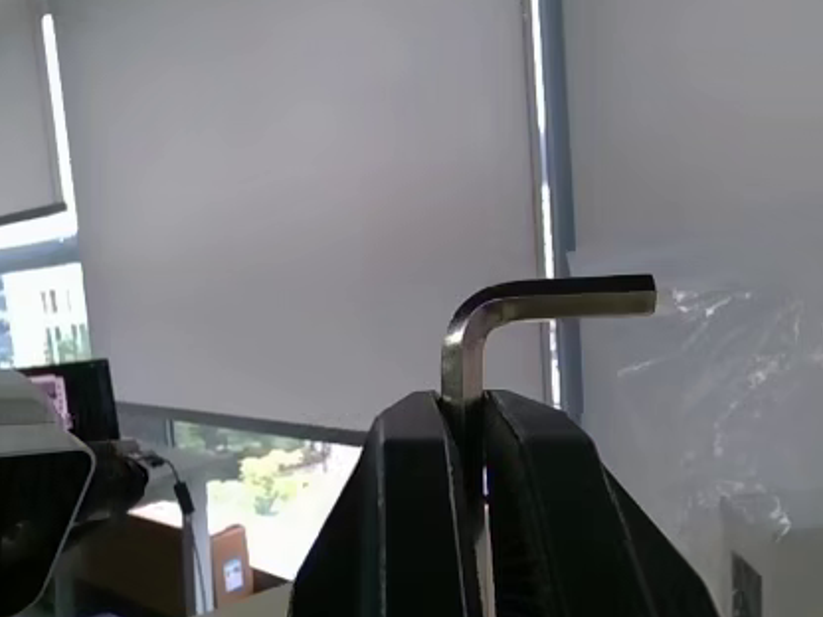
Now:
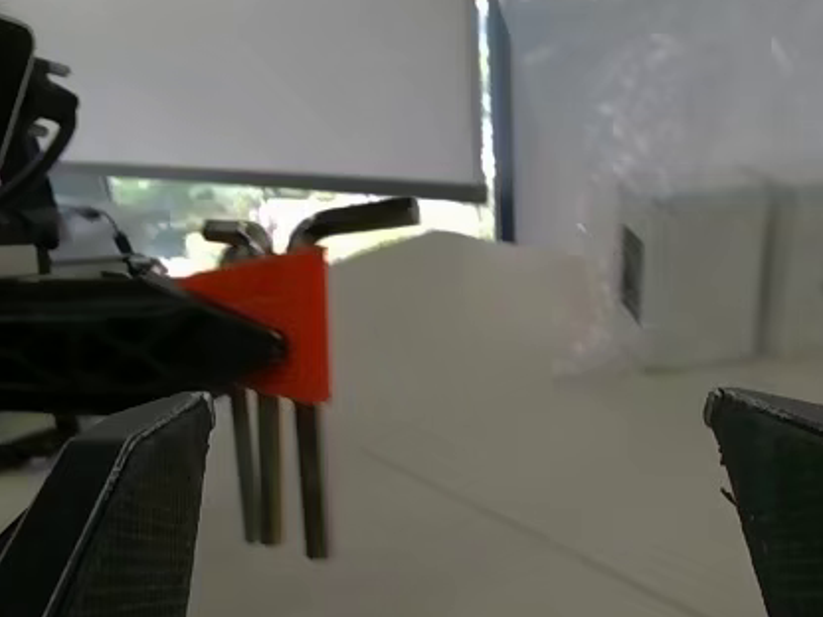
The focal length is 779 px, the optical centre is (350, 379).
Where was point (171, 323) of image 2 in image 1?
out of view
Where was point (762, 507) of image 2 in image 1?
on the gripper
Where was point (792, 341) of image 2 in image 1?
out of view
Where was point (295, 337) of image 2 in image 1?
moved
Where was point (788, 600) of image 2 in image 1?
on the gripper
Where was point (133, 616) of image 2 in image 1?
on the gripper
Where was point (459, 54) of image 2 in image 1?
[533, 336]
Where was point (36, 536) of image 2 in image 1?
on the gripper
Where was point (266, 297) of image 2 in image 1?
out of view
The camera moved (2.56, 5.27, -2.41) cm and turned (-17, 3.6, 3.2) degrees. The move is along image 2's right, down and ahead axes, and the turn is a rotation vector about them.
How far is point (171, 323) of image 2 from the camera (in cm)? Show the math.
Match in image 1: out of view, so can't triangulate
Depth by eye ≈ 14.5 cm
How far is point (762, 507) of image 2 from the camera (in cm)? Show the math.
Match in image 1: it moves with the camera, so can't triangulate
Depth by eye ≈ 8.8 cm
